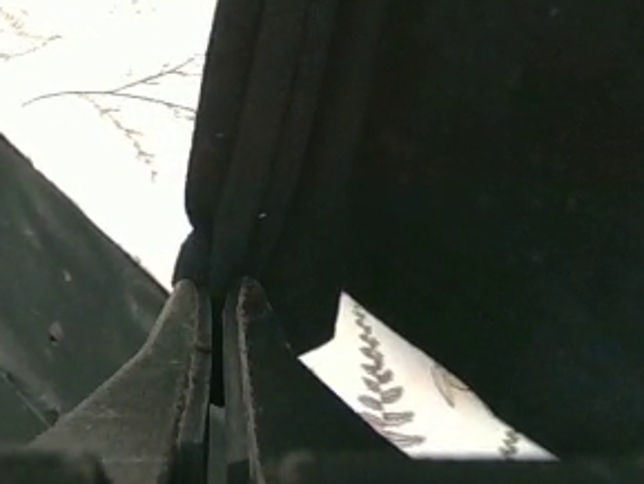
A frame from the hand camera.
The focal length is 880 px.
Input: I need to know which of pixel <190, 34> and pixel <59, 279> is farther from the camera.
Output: pixel <59, 279>
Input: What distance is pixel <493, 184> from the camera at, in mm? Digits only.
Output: 190
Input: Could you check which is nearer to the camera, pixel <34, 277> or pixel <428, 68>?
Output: pixel <428, 68>
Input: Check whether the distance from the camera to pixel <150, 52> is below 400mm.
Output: Yes
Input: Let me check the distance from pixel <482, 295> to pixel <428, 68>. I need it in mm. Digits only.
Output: 51
